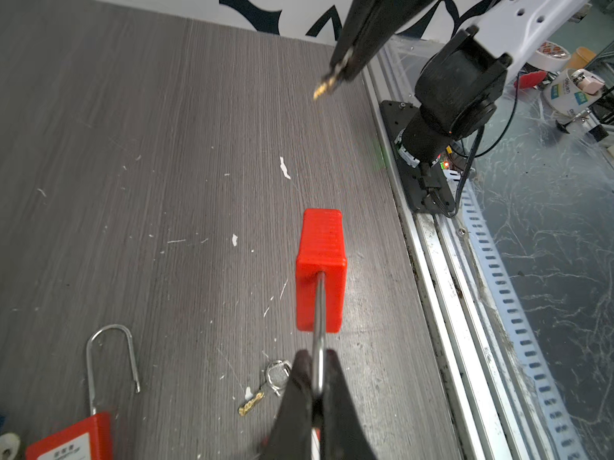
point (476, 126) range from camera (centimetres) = 29
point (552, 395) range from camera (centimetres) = 28
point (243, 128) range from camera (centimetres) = 35
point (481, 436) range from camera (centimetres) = 26
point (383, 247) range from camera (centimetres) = 32
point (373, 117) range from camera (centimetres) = 42
